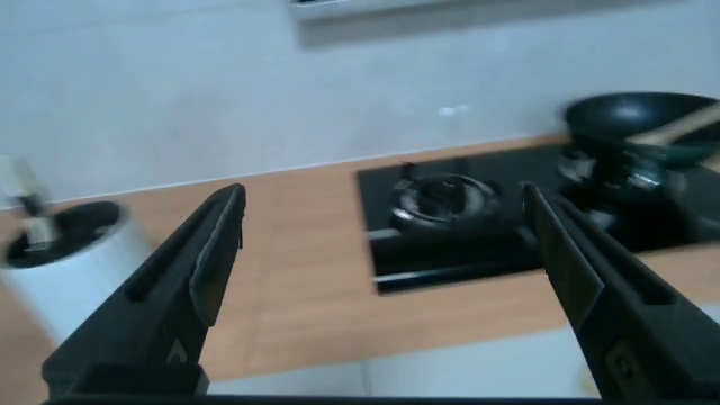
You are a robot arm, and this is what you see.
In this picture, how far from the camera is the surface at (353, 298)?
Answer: 0.587 m
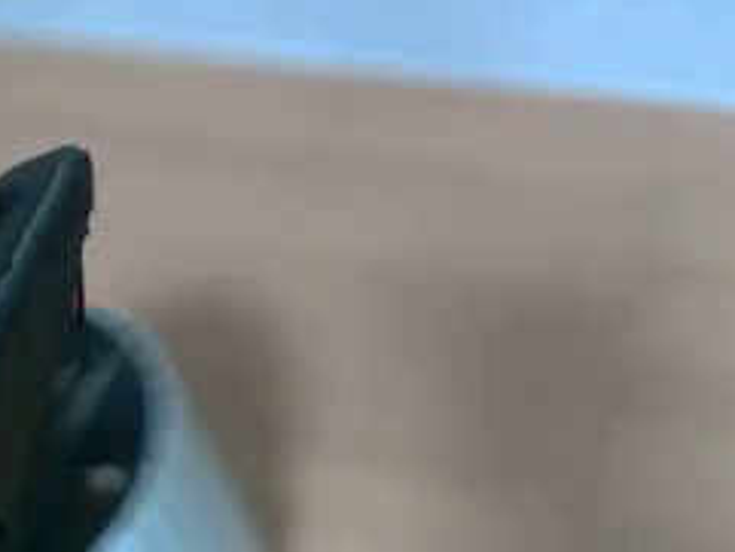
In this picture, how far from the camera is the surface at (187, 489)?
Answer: 0.400 m
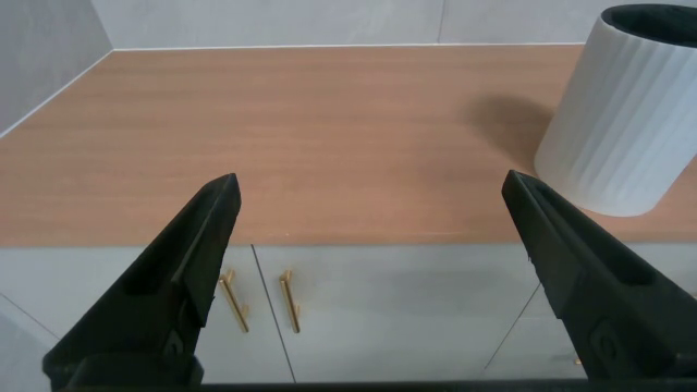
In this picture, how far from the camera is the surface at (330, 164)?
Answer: 0.513 m
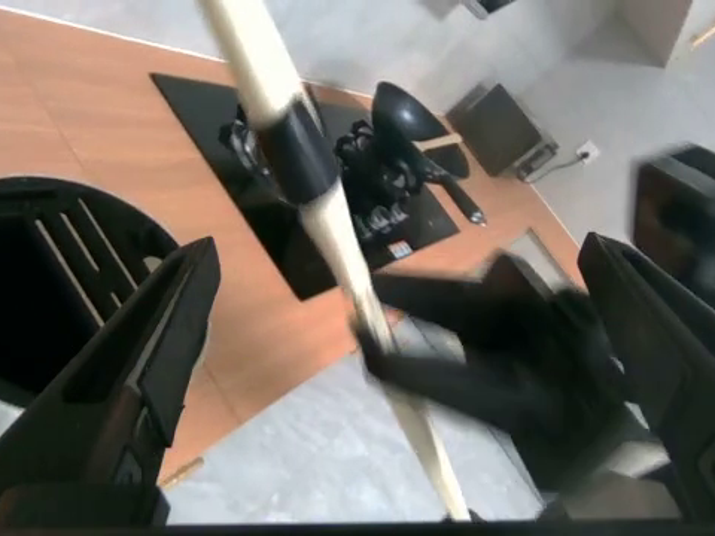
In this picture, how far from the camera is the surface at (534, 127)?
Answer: 1.668 m
